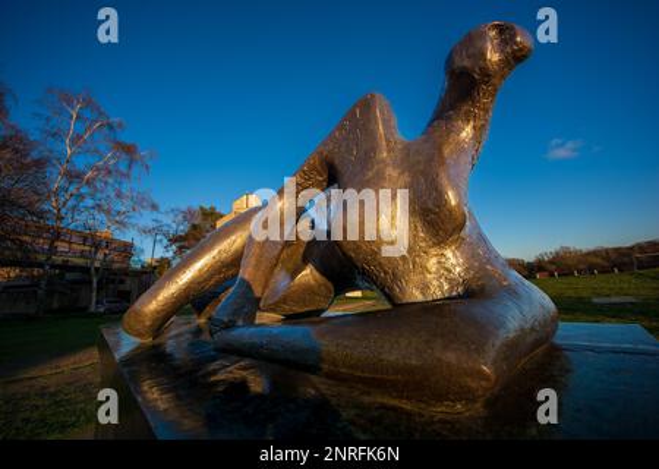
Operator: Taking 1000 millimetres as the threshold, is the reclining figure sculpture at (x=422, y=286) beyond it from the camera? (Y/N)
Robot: Y.
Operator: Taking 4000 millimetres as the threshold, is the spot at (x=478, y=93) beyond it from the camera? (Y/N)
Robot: N.
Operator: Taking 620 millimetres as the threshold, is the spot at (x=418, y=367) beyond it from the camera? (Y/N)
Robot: Y.
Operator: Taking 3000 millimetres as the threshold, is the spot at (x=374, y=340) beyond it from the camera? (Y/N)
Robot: N.
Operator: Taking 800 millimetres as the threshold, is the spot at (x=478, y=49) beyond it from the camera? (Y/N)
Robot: Y.
